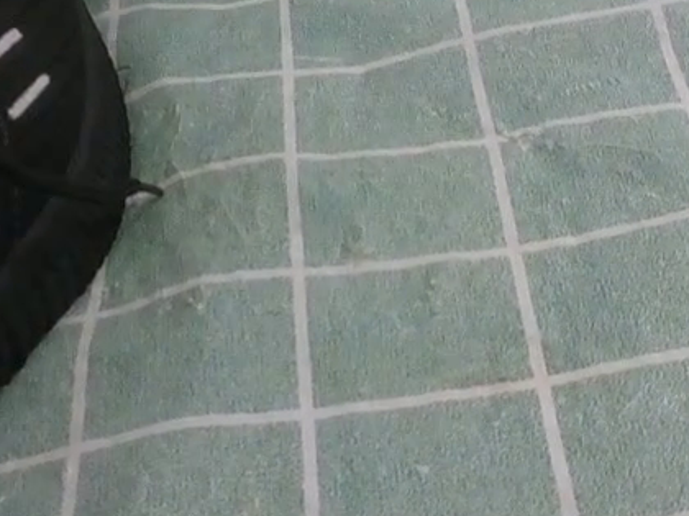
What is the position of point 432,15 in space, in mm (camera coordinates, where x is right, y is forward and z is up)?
(24, 407, 67)

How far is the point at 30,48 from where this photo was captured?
34.9cm

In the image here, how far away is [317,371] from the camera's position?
316 millimetres

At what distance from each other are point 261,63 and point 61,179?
103mm

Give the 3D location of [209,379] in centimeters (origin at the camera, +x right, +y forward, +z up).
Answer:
(-2.9, 31.8, -2.6)

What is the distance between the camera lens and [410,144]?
0.367m

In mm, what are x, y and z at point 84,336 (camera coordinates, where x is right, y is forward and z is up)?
(-58, 337, -18)

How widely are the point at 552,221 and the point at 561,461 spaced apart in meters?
0.070

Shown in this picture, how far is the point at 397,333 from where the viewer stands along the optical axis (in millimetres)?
320

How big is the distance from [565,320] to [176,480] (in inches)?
3.46

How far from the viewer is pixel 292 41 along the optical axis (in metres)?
0.409

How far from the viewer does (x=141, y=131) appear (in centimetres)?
39.0

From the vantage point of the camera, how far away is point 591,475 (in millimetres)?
282

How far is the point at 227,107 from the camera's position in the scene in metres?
0.391

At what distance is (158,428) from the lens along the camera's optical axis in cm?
31.0

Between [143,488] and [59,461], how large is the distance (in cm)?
2.2

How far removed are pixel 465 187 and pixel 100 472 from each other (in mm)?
109
